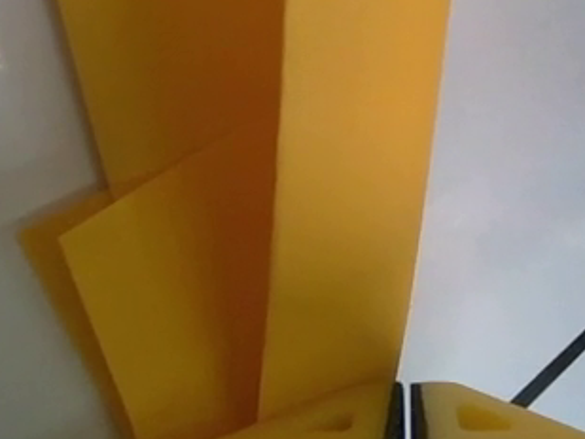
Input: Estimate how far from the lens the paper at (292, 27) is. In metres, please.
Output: 0.07
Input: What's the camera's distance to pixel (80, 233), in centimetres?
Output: 7
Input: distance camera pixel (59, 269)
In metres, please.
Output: 0.07
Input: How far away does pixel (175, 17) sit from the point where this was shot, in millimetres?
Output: 70
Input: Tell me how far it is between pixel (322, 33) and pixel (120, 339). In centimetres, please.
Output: 4
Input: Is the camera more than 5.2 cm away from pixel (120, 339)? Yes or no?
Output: Yes
